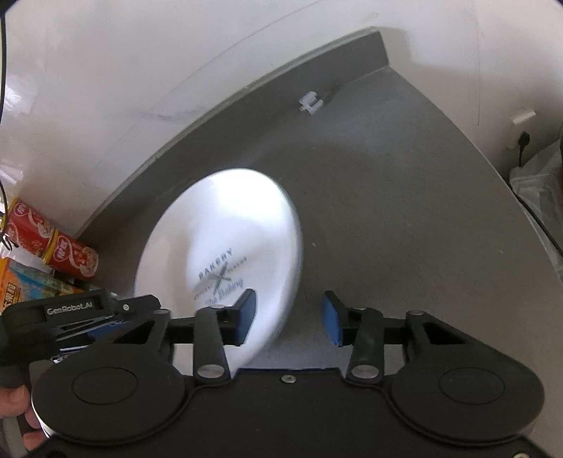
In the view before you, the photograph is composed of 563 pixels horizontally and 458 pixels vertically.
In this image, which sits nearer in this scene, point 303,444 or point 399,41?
point 303,444

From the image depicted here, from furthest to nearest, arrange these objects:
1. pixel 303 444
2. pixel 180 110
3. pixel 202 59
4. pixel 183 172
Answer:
pixel 183 172, pixel 180 110, pixel 202 59, pixel 303 444

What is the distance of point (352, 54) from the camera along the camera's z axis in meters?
0.23

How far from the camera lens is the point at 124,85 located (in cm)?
20.6

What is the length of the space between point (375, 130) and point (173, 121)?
22.4cm

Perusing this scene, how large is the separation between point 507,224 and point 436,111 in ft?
0.41

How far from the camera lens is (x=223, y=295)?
0.580ft

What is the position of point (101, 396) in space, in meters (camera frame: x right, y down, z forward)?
(-0.042, 0.036, 0.038)

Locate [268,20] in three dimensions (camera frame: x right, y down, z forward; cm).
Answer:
(-2.0, -21.3, 19.4)

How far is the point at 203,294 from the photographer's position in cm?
18.6

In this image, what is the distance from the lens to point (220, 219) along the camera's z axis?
0.722 ft

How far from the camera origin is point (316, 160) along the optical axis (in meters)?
0.23

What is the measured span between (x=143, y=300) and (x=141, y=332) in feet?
0.37

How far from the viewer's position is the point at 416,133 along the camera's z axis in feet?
0.64

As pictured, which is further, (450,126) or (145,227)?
(145,227)

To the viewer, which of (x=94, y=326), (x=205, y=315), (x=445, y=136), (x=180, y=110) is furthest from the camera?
(x=180, y=110)

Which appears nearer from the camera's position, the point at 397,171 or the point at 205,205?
the point at 397,171

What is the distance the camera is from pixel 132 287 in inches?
11.04

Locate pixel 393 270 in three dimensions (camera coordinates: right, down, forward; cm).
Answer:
(7.0, 2.4, 16.1)

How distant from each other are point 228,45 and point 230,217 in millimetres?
179

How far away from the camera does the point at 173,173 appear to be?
1.003 ft

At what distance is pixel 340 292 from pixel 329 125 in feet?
0.54

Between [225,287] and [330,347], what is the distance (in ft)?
0.28
